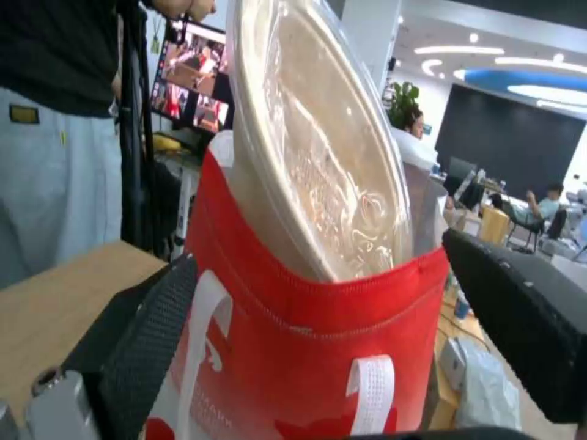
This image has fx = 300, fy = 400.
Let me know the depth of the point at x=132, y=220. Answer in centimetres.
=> about 96.2 centimetres
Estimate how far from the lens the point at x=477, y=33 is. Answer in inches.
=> about 170.3 inches
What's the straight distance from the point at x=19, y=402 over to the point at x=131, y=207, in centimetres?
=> about 70.5 centimetres
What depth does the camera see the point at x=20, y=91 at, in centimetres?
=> about 60.9 centimetres
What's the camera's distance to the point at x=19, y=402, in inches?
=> about 12.3 inches
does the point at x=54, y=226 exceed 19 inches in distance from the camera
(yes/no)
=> yes
